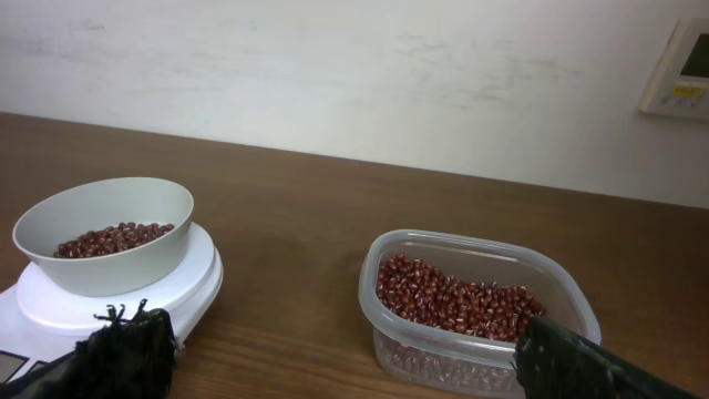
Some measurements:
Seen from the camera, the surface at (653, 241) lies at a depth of 47.9 centimetres.
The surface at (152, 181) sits 33.1 centimetres from the camera.
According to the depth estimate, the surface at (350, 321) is 31.8 centimetres from the camera.
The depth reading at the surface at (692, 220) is 54.3 centimetres.
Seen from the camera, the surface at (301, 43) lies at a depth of 55.8 centimetres.
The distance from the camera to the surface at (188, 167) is 55.3 centimetres.
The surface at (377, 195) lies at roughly 52.6 centimetres from the camera.
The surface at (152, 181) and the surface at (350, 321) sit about 22.3 centimetres from each other.
